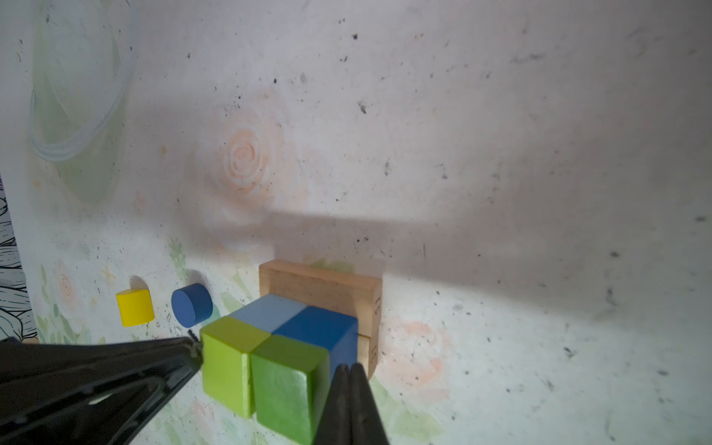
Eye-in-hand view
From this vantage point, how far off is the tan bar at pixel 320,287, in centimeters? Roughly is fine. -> About 13 centimeters
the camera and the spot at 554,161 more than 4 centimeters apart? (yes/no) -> Yes
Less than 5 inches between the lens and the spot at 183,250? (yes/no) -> No
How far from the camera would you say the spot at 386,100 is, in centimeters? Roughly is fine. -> About 12 centimeters
